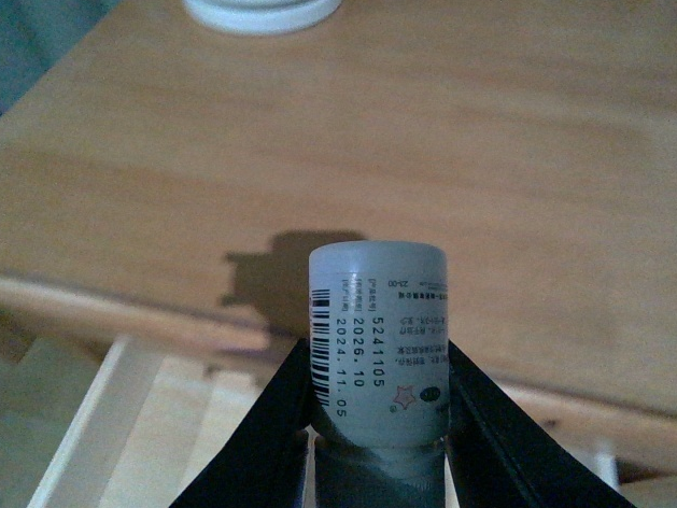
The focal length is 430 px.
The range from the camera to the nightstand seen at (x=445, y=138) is 0.247 metres.
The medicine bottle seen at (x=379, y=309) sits 0.080 metres from the camera.
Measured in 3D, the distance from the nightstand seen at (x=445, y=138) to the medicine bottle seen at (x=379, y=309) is 0.191 metres.
